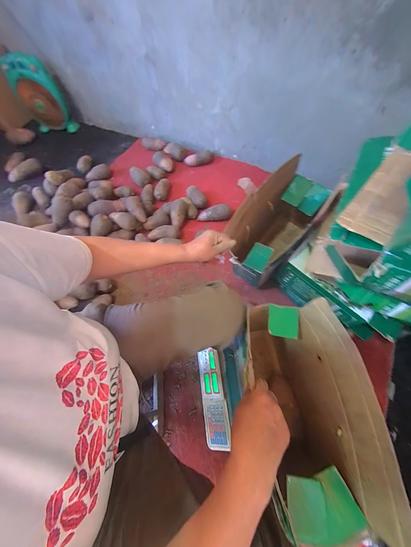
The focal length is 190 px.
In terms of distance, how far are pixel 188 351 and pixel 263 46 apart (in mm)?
1091

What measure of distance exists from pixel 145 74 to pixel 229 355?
1353mm

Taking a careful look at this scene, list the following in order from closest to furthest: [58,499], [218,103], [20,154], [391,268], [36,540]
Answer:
[36,540], [58,499], [391,268], [218,103], [20,154]

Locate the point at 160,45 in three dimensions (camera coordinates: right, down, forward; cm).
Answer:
(-18.4, -94.3, 83.5)

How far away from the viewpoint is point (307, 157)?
0.959 meters

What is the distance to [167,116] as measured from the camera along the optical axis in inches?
44.41

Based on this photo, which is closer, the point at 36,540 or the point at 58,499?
the point at 36,540

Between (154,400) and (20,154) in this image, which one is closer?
(154,400)

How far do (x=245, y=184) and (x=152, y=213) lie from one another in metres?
0.566

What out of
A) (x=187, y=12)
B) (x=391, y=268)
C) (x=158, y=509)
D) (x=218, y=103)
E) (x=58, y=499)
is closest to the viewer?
(x=58, y=499)

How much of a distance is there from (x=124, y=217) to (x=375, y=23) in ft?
3.444

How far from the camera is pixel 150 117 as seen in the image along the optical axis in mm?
1161

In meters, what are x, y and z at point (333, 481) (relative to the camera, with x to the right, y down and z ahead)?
(0.212, 0.349, 0.293)

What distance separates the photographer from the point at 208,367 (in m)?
0.650

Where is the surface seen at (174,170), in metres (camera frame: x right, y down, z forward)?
(-0.176, -0.590, 1.132)

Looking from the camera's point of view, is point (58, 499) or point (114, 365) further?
point (114, 365)

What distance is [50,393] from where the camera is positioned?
19.1cm

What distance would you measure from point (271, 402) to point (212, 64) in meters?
1.265

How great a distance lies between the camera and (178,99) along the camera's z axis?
1027mm

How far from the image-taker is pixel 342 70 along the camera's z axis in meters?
0.687

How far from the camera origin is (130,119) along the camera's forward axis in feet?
4.061

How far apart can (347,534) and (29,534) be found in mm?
417

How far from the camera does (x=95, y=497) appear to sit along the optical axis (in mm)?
208
